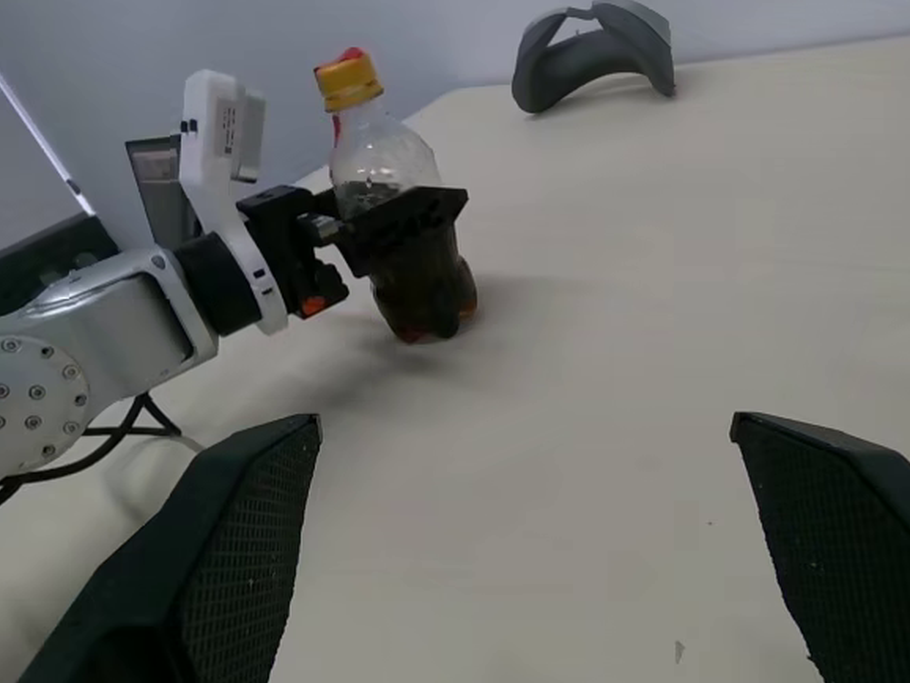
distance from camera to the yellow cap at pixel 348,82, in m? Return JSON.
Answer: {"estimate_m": 0.304}
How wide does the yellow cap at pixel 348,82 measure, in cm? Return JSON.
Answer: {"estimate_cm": 2.9}
